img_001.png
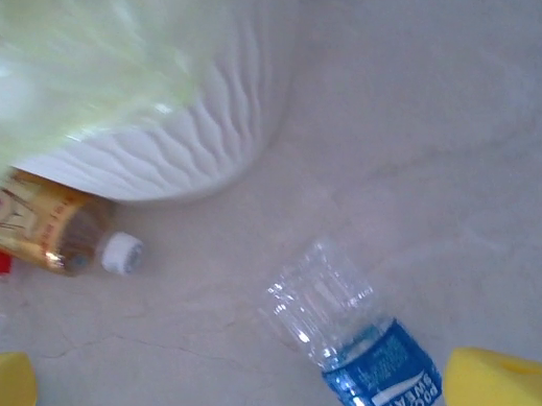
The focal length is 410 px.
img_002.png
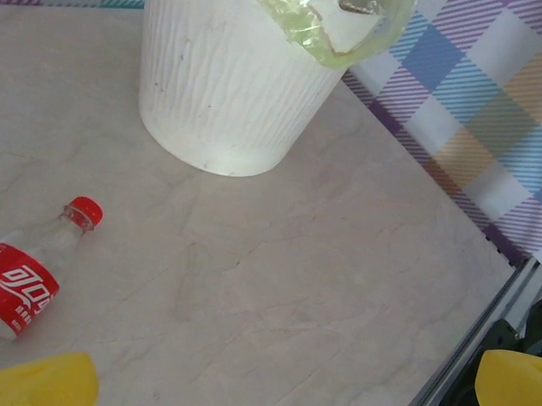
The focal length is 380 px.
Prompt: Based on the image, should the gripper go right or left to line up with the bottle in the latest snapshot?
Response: left

